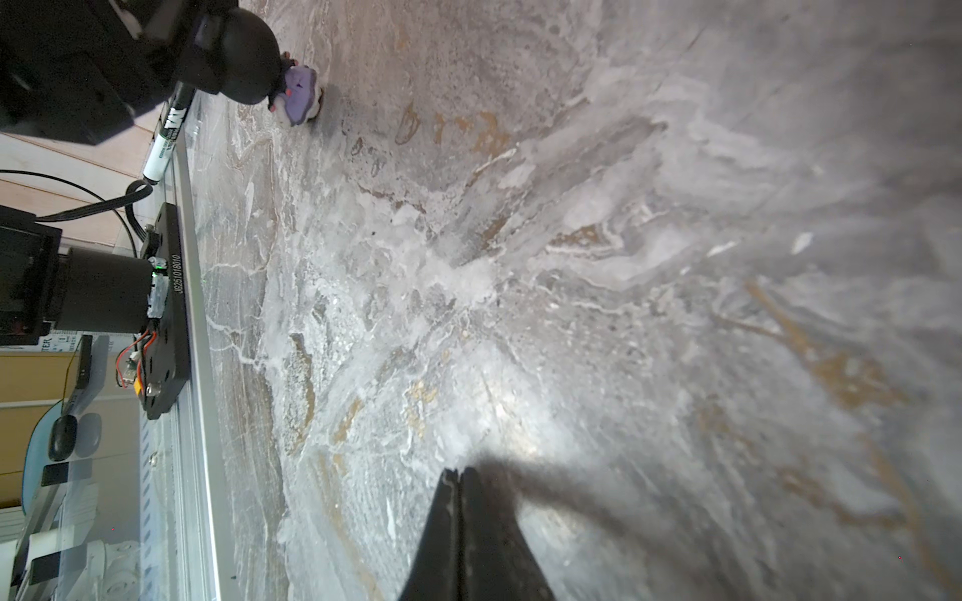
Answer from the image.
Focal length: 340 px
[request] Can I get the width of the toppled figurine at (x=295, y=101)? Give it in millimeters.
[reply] About 25 millimeters.
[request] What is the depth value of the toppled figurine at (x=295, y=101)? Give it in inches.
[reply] Depth: 7.0 inches.
